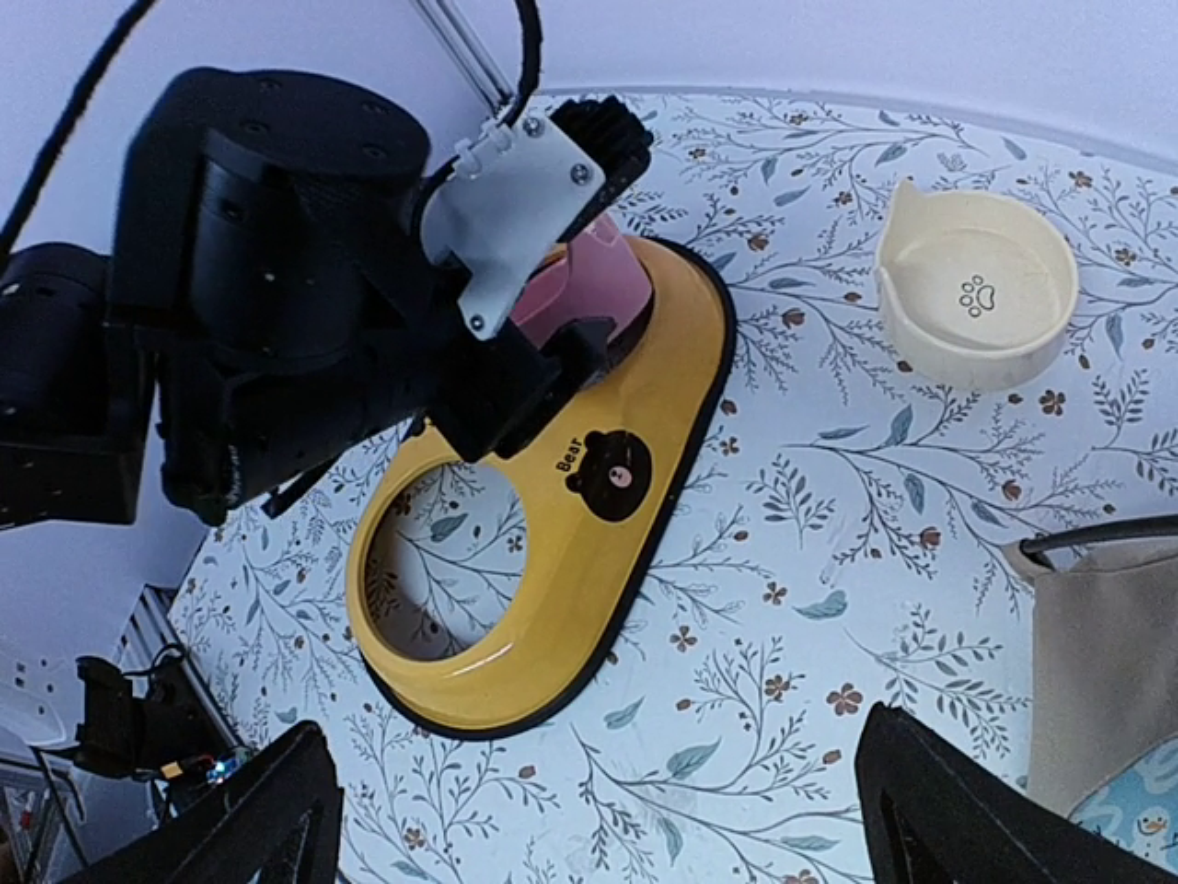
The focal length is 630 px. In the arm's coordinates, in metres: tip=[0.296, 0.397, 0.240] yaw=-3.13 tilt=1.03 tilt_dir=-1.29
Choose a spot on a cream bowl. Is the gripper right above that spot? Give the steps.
Cream bowl: pixel (976, 275)
Spot straight below the gripper: (789, 754)
Error right in the image ≈ 0.165 m
Error up in the image ≈ 0.247 m
Image right, in the arm's axes = (cos(yaw), sin(yaw)) = (cos(-3.13), sin(-3.13)) = (-1.000, -0.012)
Image up, in the arm's axes = (-sin(yaw), cos(yaw)) = (0.012, -1.000)
Move = error right × image right + error up × image up = 0.165 × (-1.000, -0.012) + 0.247 × (0.012, -1.000) = (-0.162, -0.249) m
New position = tip + move = (0.296, 0.397) + (-0.162, -0.249) = (0.134, 0.148) m
Distance to move = √((-0.162)² + (-0.249)²) = 0.297 m
Lined up (within 0.02 m)? 0.297 ≥ 0.02, so no
